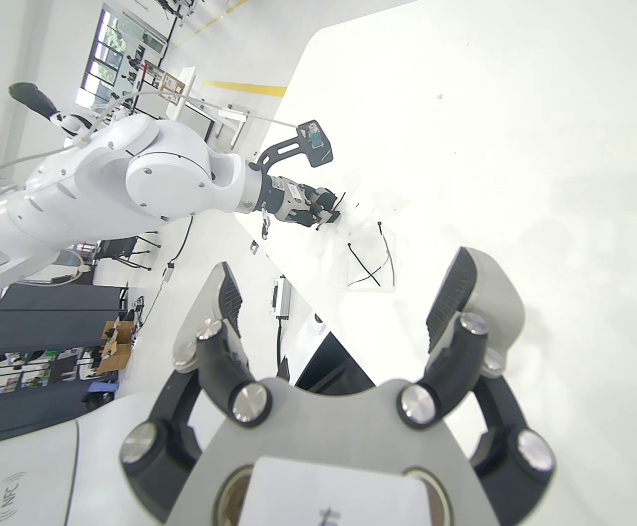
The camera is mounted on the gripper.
How far from the camera would you say the spot at (x=169, y=55) is? Answer in centimetres. No need to be exact. Number only.

489

How far away from the viewer does the spot at (x=117, y=290) sit? Answer in centimetres. No need to be exact. Number only.

413

The spot at (x=167, y=275) farther than the spot at (x=265, y=88) by? Answer in centimetres. No need to be exact. Number only.

84

